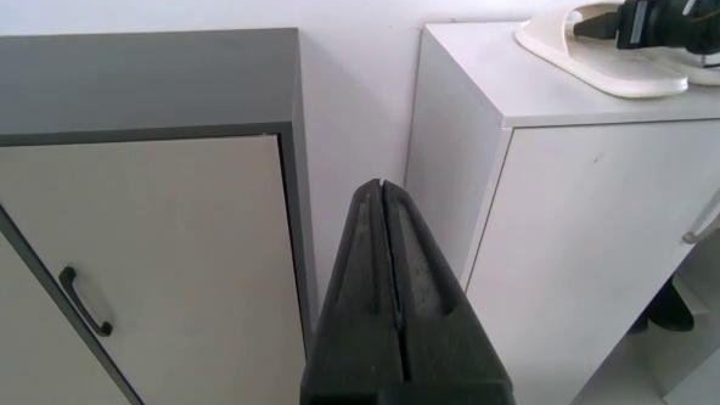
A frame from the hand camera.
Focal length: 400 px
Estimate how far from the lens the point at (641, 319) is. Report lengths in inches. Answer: 24.8 inches
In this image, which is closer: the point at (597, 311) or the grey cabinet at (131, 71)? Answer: The grey cabinet at (131, 71)
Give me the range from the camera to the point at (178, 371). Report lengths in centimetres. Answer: 47.9 centimetres
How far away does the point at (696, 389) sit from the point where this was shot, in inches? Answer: 27.3 inches
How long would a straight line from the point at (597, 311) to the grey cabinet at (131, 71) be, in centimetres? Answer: 57.5 centimetres
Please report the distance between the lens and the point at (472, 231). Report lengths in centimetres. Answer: 37.7 centimetres
